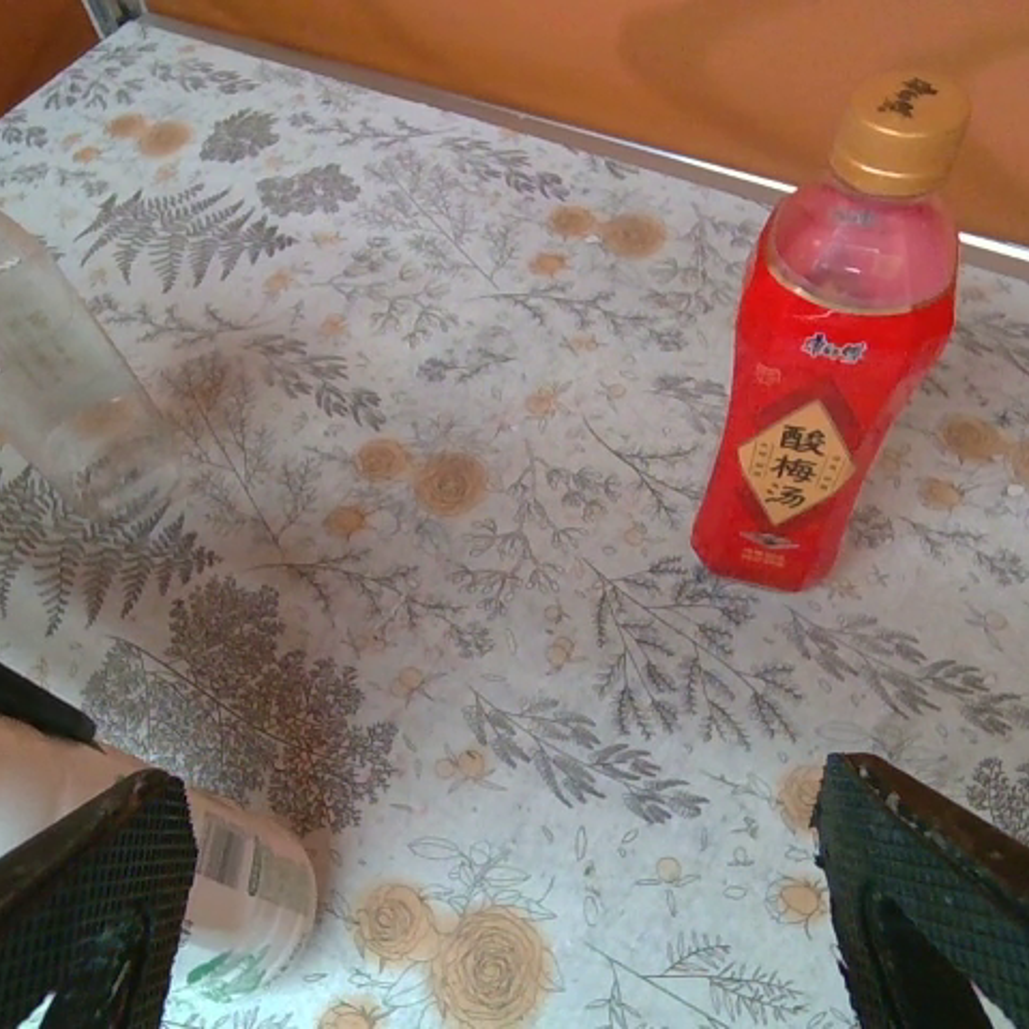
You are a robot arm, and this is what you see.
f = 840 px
Report the vector from the camera to the printed label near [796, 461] as three numbers in mm, with axes x right, y down, z forward.
Answer:
(109, -21, 295)
